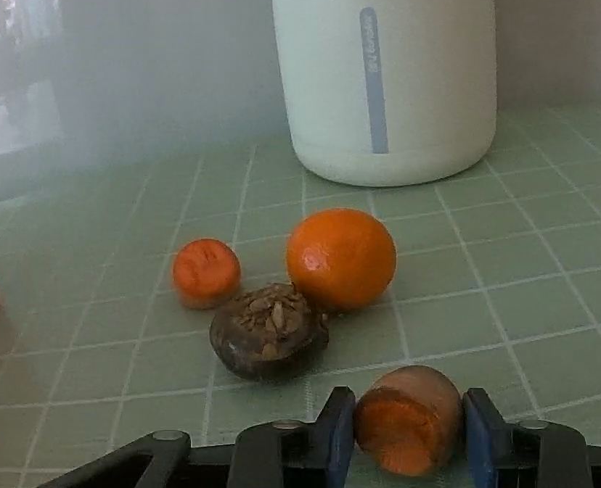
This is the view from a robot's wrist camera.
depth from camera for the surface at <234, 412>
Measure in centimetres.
18.2 cm
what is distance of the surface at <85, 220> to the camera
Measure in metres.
0.344 m
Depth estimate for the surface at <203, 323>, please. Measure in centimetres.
22.9 cm
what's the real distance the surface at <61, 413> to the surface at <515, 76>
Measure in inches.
15.0 in
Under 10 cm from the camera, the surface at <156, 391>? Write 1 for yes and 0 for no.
0
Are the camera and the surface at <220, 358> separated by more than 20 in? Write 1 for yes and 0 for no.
0
